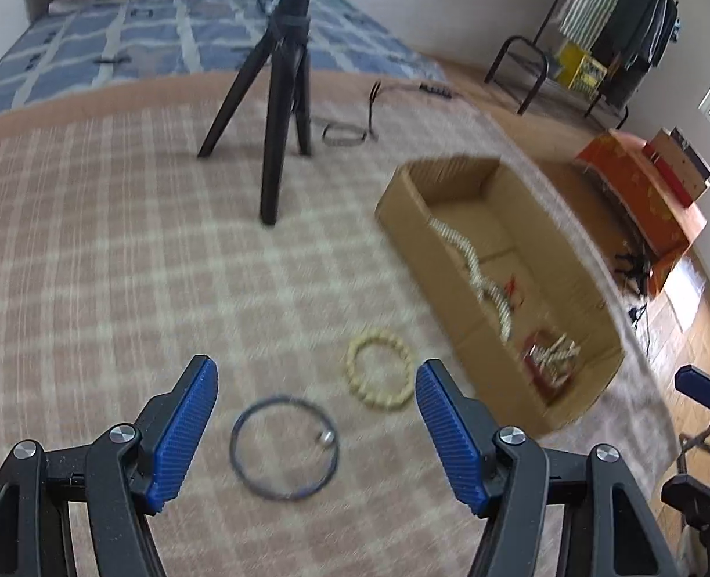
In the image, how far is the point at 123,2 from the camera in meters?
0.565

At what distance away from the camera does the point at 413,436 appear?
24.7cm

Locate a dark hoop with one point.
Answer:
[284,446]

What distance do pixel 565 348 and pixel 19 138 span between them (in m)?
0.640

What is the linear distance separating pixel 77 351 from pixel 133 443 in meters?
0.191

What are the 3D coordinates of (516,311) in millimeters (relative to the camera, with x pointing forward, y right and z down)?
(340, 166, 24)

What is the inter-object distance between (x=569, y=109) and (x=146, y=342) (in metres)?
3.110

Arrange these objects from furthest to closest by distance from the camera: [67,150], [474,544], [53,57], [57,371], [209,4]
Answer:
[209,4]
[53,57]
[67,150]
[474,544]
[57,371]

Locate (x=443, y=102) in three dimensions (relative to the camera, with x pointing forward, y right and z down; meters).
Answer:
(0.564, 0.166, -0.327)

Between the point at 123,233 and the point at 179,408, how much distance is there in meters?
0.239

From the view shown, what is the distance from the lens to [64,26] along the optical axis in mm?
452

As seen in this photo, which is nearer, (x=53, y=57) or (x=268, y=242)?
(x=268, y=242)

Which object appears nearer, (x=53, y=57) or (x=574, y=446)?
(x=574, y=446)

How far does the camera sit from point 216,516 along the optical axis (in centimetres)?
17.8

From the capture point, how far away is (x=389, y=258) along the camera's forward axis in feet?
1.070

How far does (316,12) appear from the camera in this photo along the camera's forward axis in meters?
0.767

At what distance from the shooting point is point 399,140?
17.48 inches

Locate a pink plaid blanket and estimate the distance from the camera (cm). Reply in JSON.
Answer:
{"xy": [51, 265], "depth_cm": 21.2}

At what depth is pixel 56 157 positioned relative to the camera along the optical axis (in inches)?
10.30

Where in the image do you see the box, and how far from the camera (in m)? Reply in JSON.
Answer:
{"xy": [434, 248], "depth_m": 0.278}

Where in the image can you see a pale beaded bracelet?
(379, 374)
